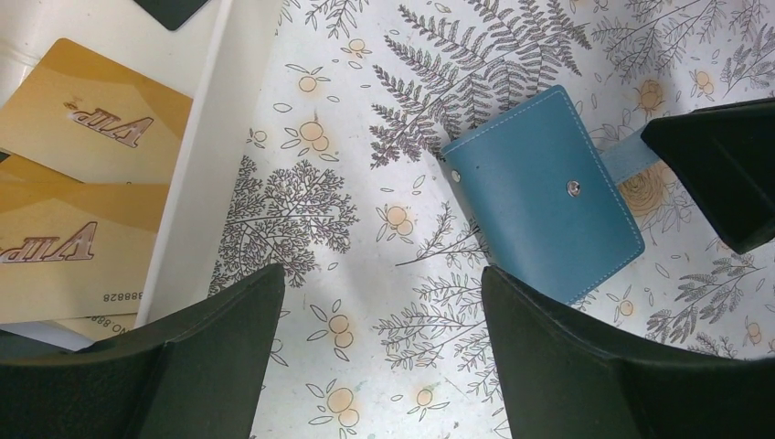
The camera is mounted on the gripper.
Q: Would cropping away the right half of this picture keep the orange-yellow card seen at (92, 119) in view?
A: yes
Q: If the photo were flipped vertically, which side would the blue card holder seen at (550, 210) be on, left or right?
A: right
